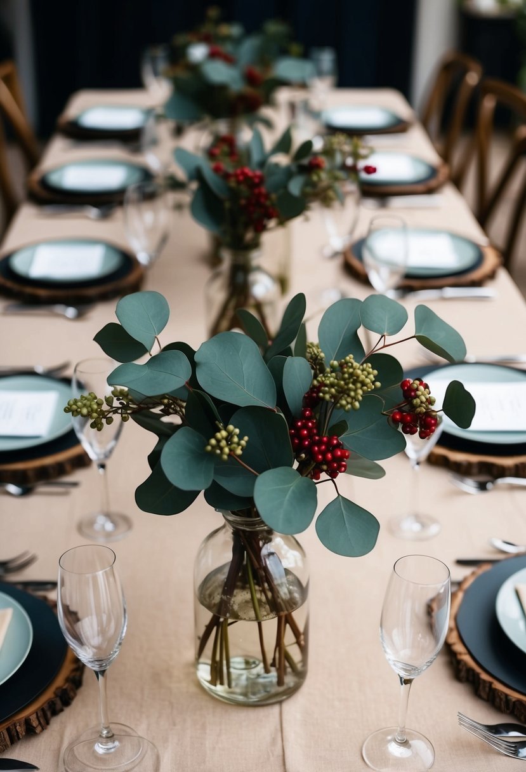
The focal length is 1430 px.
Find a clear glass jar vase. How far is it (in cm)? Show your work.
Position in the image: (250, 612)
Edge pixels: (247, 518), (253, 705)
Size in the image = √((253 - 247)² + (705 - 518)²) = 187 px
Actual size ≈ 22.1 cm
Depth = focal length × actual size / size in the image = 1430 × 22.1 / 187 = 169.0 cm
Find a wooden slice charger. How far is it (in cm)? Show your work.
Position in the image: (434, 282)
Edge pixels: (346, 268), (496, 271)
Size in the image = √((496 - 346)² + (271 - 268)²) = 150 px
Actual size ≈ 27.5 cm
Depth = focal length × actual size / size in the image = 1430 × 27.5 / 150 = 262.2 cm
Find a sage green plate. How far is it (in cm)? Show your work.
Position in the image: (72, 245)
Edge pixels: (7, 261), (124, 258)
Size in the image = √((124 - 7)² + (261 - 258)²) = 117 px
Actual size ≈ 21.6 cm
Depth = focal length × actual size / size in the image = 1430 × 21.6 / 117 = 264.0 cm
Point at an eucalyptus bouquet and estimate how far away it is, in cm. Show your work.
Position in the image: (268, 443)
Edge pixels: (203, 684), (302, 295)
Size in the image = √((302 - 203)² + (684 - 295)²) = 401 px
Actual size ≈ 44.7 cm
Depth = focal length × actual size / size in the image = 1430 × 44.7 / 401 = 159.4 cm
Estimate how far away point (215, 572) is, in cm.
170.0
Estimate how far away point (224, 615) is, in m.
1.687
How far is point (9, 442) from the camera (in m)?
2.102
